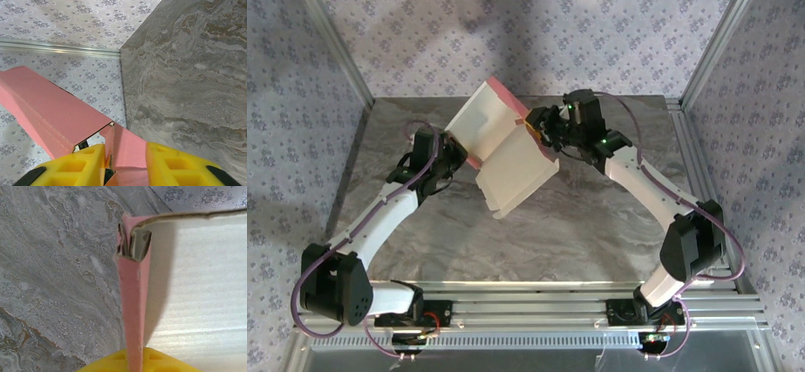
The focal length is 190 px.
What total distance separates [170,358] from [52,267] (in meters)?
0.235

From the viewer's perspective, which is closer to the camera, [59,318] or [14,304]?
[14,304]

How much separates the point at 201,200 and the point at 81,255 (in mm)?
319

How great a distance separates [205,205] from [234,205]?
0.064 m

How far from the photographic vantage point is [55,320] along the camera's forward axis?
0.257 m

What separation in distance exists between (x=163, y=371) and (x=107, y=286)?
0.839 ft

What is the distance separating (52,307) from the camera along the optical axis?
25.8 cm

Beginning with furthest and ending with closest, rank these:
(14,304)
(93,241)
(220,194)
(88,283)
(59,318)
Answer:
(220,194) > (93,241) > (88,283) > (59,318) > (14,304)

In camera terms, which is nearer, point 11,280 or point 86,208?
point 11,280

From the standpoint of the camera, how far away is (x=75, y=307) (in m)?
0.279

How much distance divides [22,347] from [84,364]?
87 millimetres

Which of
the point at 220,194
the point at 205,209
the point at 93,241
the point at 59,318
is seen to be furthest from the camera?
the point at 205,209

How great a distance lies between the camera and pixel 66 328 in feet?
0.863

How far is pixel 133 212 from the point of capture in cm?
39.9

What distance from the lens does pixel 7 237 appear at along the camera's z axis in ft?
0.806

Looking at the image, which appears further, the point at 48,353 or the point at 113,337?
the point at 113,337

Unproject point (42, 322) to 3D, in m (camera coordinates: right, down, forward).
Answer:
(-0.105, 0.057, 0.248)

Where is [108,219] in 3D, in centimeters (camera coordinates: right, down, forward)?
(-2.8, -10.8, 35.2)

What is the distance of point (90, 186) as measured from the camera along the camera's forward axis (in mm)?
344

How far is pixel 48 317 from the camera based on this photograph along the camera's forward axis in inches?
9.95

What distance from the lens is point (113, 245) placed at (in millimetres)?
346

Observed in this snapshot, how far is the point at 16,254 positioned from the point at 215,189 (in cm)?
40.9

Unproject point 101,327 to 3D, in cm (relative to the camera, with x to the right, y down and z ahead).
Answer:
(-3.4, 7.6, 29.7)
